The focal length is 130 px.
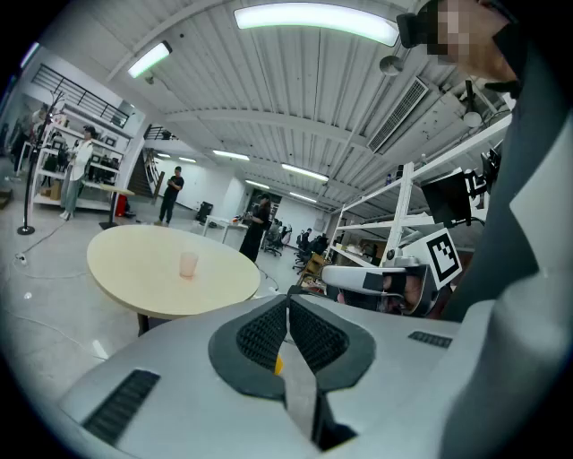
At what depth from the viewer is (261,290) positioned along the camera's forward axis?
6.765 ft

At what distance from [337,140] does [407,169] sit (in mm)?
1402

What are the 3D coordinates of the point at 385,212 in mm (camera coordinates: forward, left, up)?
(1940, -1629, 273)

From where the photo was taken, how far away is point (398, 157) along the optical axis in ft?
4.971

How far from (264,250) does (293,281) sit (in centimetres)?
205.9

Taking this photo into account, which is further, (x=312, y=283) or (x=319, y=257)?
(x=319, y=257)

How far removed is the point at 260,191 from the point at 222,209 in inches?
66.47

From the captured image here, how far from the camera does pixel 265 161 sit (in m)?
4.097

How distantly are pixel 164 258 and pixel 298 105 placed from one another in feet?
8.324

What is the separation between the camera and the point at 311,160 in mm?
3269

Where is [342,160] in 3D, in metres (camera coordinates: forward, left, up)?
(2.740, -1.253, 1.527)

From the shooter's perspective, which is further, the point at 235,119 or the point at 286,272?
the point at 286,272

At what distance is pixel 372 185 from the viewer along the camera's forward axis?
10.474 ft

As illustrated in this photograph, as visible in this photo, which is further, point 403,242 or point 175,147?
point 175,147

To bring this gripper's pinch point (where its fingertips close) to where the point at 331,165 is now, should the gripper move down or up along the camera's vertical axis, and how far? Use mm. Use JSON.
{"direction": "up", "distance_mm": 1663}

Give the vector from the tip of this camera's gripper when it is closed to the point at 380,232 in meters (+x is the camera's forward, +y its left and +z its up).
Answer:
(1.487, -1.250, -0.002)

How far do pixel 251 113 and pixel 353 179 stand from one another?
2968 millimetres

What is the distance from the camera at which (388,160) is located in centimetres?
169.2

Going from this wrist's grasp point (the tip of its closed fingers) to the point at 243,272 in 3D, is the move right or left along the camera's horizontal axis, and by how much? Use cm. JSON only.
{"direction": "left", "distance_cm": 28.6}

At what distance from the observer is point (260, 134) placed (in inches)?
109.63

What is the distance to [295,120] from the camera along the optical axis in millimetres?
1931

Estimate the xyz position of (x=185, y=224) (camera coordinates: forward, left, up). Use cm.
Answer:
(391.8, 339.2, 13.2)

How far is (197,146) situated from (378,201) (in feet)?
18.347

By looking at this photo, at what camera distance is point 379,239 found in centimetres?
210.1

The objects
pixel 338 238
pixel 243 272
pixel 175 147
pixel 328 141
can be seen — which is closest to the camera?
pixel 243 272

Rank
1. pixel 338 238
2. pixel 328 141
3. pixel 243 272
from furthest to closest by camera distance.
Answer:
pixel 338 238 → pixel 328 141 → pixel 243 272

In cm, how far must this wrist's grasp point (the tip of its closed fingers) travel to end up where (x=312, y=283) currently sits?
189.4
